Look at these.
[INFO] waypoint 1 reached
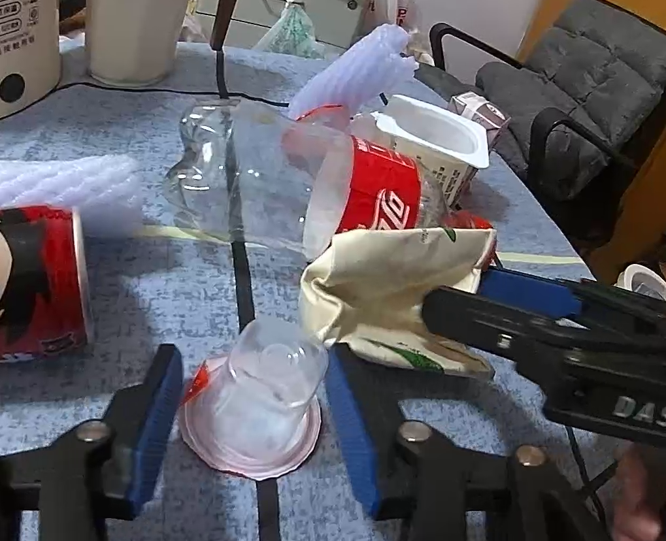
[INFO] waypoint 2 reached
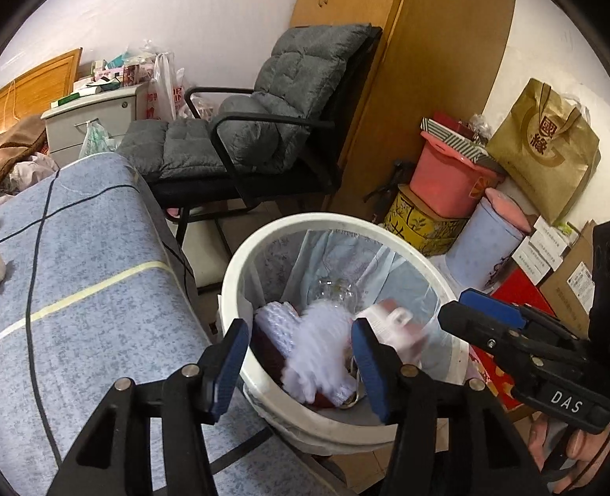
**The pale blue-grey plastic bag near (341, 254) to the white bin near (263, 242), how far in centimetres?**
11.6 cm.

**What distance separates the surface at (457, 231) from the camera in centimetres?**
73.4 cm.

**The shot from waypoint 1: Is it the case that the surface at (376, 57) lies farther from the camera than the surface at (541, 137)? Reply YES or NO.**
NO.

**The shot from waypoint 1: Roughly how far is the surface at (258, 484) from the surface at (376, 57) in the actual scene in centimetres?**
19.2 cm.

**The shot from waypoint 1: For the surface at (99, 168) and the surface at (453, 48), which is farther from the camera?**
The surface at (453, 48).

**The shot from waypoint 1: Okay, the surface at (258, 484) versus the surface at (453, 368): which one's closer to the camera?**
The surface at (258, 484).

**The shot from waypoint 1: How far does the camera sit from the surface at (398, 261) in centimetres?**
14.3 cm.

